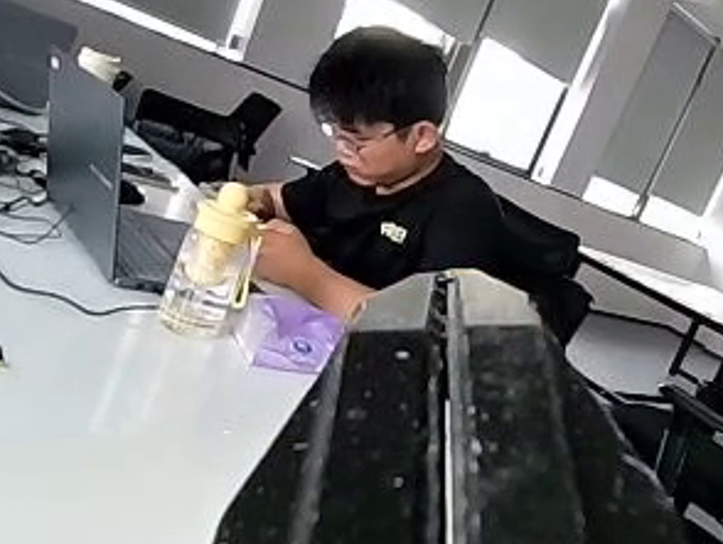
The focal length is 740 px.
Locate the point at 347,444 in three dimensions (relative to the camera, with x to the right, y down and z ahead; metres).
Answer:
(-0.001, 0.015, 0.065)

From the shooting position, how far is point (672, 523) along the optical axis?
5.9 centimetres

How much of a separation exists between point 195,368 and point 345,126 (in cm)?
48.4

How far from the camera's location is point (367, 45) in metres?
1.125

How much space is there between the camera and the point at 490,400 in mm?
66

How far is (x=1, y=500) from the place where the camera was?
0.536m

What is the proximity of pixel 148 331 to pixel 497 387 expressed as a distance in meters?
0.845

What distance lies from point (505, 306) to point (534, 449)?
0.074ft

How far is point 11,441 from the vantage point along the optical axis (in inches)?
23.61

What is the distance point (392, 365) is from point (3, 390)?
66.8 cm

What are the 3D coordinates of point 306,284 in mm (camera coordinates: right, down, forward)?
(-80, 18, 1119)

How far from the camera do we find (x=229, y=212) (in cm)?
88.2

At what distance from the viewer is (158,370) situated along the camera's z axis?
790mm

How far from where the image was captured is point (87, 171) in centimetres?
98.6

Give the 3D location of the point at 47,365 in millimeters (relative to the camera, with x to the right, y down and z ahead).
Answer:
(-287, 85, 721)

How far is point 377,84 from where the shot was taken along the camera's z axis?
111.6 centimetres
